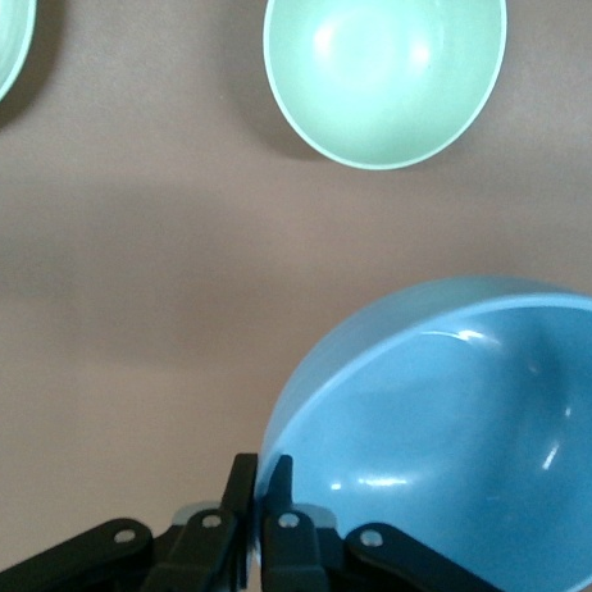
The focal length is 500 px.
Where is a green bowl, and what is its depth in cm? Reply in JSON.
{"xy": [379, 82], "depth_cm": 32.0}
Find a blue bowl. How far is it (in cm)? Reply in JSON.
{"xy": [508, 419], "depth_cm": 18.7}
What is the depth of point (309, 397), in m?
0.121
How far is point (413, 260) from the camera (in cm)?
38.0
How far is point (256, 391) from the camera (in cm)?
41.6
